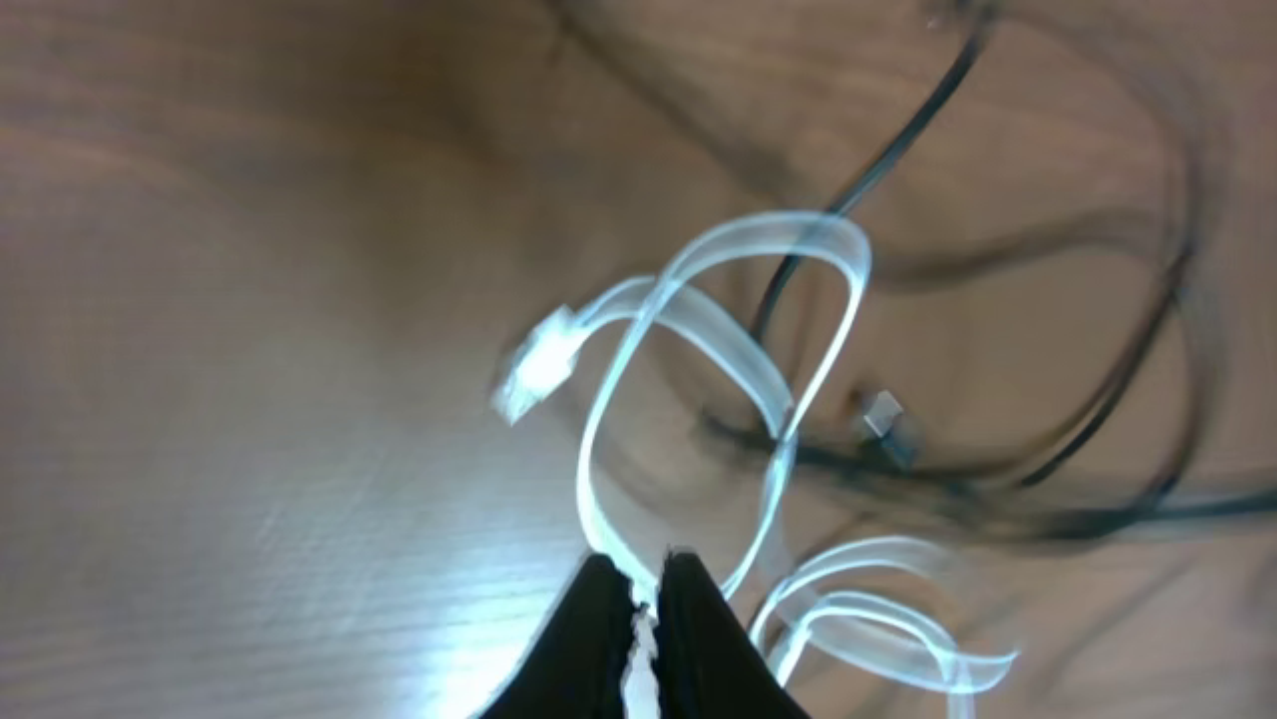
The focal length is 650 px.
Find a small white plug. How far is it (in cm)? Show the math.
Pixel: (543, 360)
Edge pixels: (496, 408), (578, 326)
Apparent span = sqrt((578 - 496)**2 + (408 - 326)**2) = 116 px
Actual span ~ 3.7 cm
Depth = focal length * actual span / apparent span = 650 * 3.7 / 116 = 20.7 cm
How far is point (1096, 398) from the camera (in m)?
0.281
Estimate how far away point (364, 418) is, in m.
0.194
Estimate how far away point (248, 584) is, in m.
0.188
